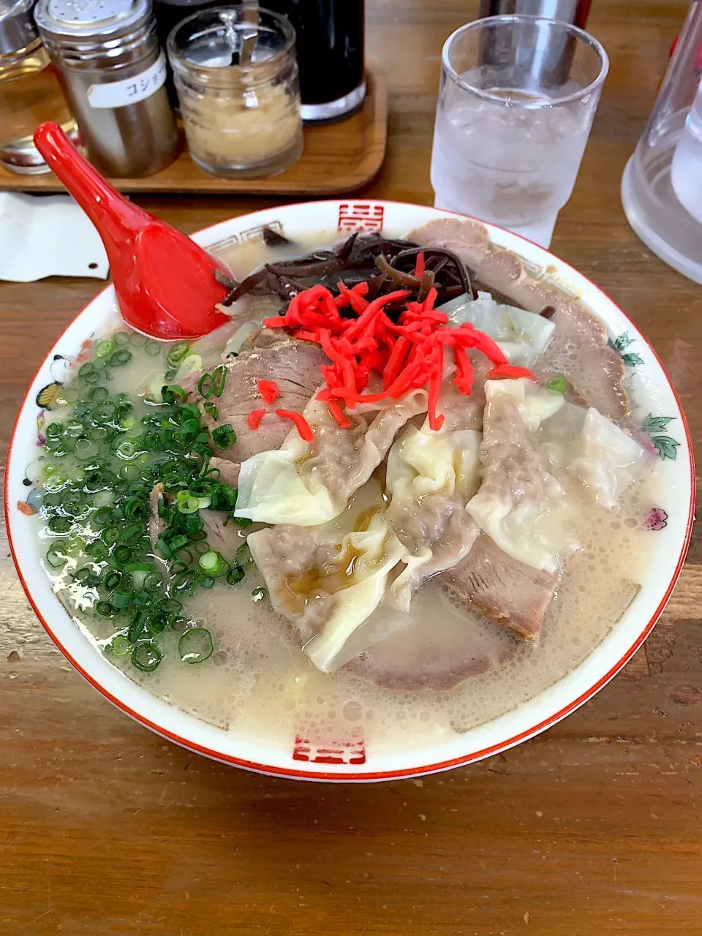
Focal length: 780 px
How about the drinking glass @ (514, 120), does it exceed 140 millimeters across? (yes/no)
no
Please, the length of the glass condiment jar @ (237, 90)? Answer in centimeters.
7.1 centimeters
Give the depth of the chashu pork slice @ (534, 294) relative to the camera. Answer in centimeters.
28.5 centimeters
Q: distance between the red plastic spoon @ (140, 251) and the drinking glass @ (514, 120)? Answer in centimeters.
14.8 centimeters
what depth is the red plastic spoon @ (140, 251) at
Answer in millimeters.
284 millimeters
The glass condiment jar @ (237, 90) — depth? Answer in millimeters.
312 millimeters
